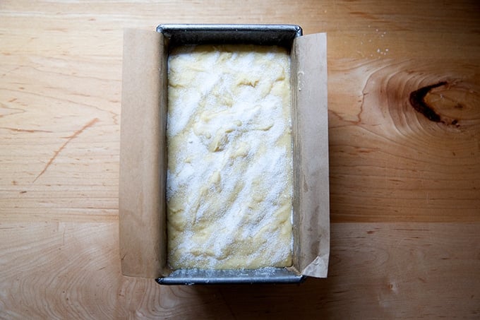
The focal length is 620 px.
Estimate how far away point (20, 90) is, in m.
0.624
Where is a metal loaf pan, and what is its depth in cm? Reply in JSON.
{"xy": [230, 37], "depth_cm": 57.6}
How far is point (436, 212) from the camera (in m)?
0.631
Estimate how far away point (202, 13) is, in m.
0.628
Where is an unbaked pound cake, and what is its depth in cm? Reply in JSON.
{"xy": [229, 157], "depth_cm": 56.6}
